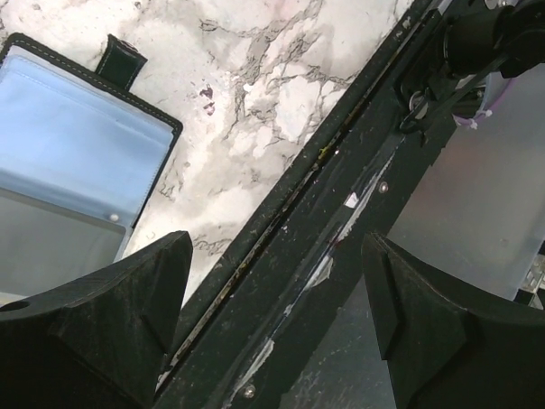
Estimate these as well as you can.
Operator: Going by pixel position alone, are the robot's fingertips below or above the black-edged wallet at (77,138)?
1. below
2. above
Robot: 1. below
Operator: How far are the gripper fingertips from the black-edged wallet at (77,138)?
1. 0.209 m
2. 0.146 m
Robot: 2. 0.146 m
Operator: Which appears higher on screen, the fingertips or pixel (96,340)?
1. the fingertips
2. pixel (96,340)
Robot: 1. the fingertips
